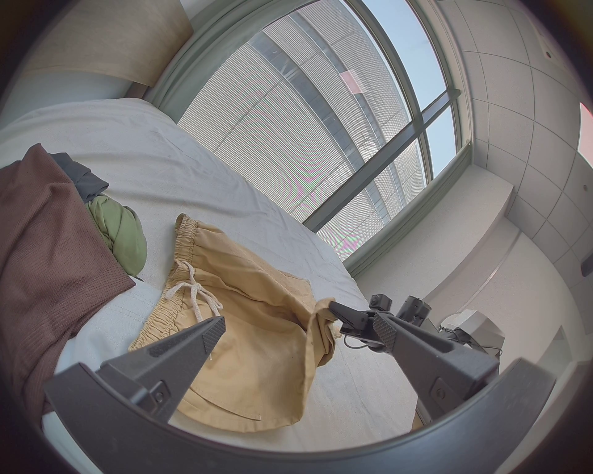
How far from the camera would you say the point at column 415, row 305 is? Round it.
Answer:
25 centimeters.
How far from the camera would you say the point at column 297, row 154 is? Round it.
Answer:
111 centimeters.
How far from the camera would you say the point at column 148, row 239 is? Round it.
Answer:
20 centimeters.
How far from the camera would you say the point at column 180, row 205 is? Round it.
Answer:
32 centimeters.
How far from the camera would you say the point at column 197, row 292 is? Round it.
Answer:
20 centimeters.
